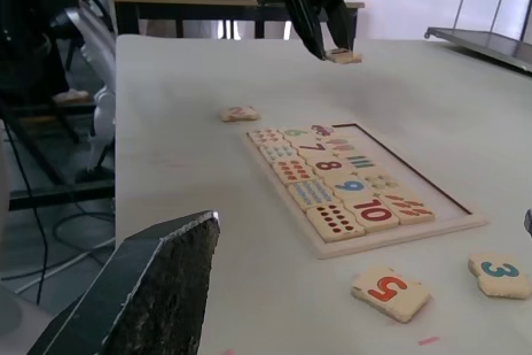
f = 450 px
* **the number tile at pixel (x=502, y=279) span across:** 2.9 centimetres
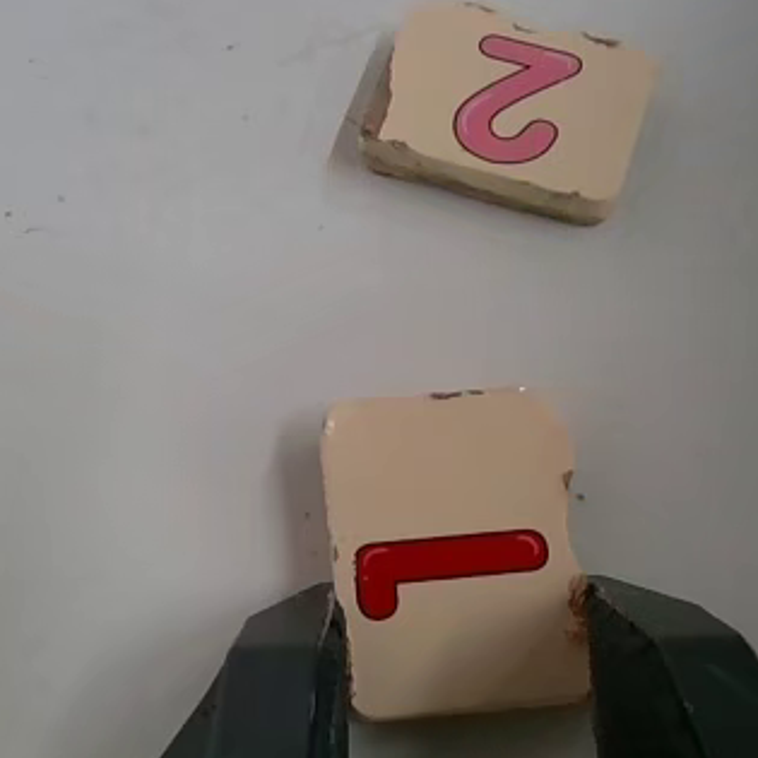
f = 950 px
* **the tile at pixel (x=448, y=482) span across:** 2.5 centimetres
